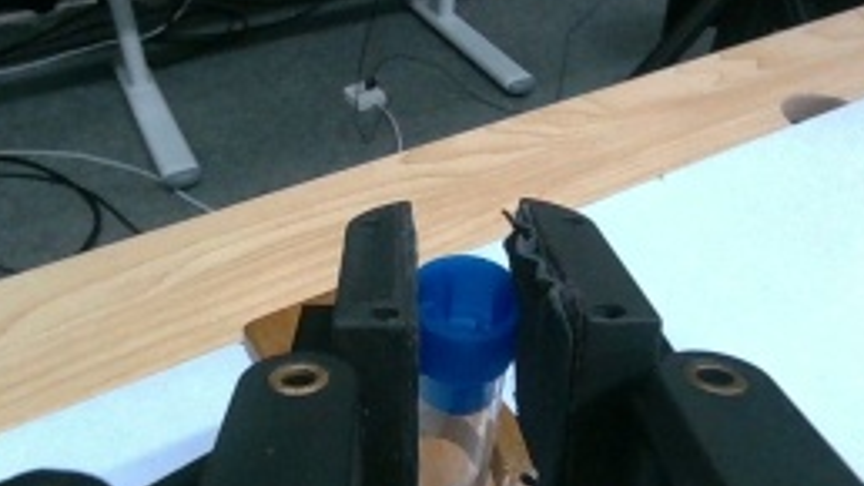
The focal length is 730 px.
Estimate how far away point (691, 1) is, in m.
1.452
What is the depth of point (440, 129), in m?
1.489
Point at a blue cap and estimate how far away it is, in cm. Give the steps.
Location: (467, 283)
Opposite edges: (468, 256), (468, 410)
Size in pixels = 410 − 256 = 154 px
Real size ≈ 2.1 cm
Distance from the camera = focal length × real size / size in pixels = 730 × 2.1 / 154 = 10.0 cm
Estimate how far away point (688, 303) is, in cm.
27.3
